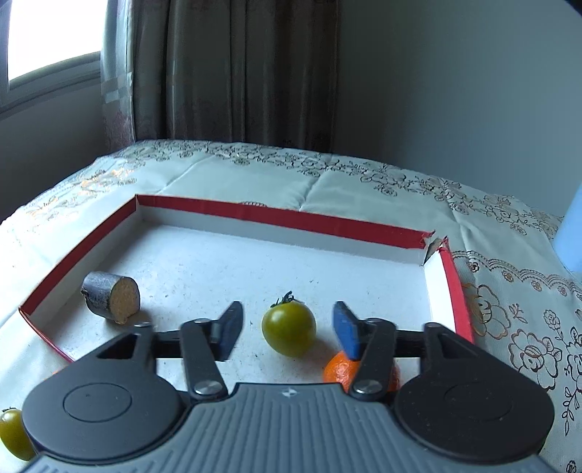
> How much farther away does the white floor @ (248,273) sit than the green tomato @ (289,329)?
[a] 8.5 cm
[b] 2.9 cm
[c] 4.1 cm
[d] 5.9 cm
[a]
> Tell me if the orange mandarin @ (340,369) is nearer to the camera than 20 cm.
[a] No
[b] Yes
[b]
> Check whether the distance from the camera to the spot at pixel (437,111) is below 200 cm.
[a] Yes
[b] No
[a]
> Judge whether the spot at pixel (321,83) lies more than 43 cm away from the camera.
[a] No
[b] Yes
[b]
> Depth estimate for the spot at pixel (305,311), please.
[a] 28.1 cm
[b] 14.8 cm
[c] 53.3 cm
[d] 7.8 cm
[b]
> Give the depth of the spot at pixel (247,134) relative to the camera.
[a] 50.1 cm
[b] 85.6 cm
[b]
